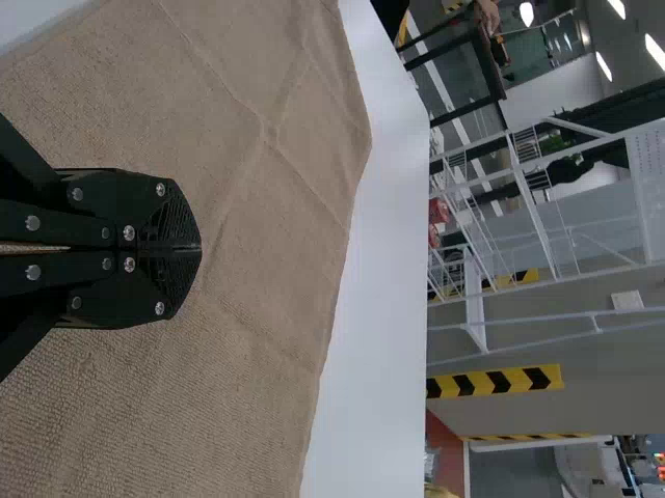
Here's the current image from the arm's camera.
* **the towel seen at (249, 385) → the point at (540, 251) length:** 2.402m
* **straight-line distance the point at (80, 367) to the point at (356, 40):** 0.717m
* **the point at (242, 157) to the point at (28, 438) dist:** 0.262m
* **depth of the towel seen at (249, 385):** 0.312m
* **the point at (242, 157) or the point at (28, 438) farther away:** the point at (242, 157)
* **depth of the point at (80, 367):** 0.217m
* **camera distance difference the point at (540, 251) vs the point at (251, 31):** 1.912m
